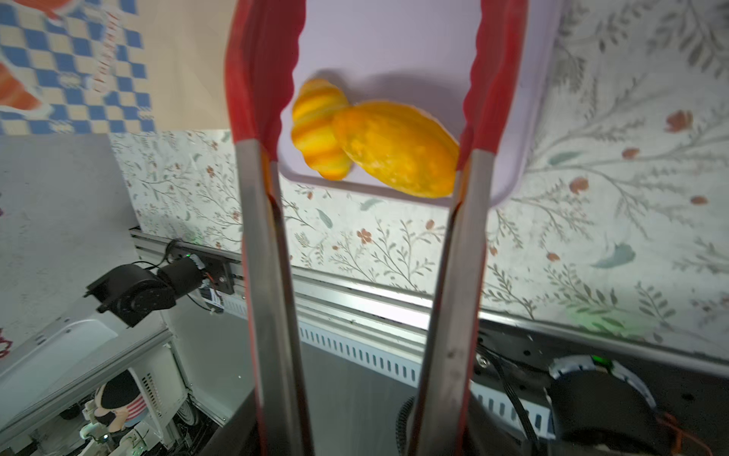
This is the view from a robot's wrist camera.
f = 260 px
Quick check: is the yellow loaf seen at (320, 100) within 32 centimeters of the fingertips on the gripper, as the crow flies? Return a boolean.
true
If the tray seen at (396, 51) is moved to line up with the still gripper, must that move be to the right? Return a boolean.
false
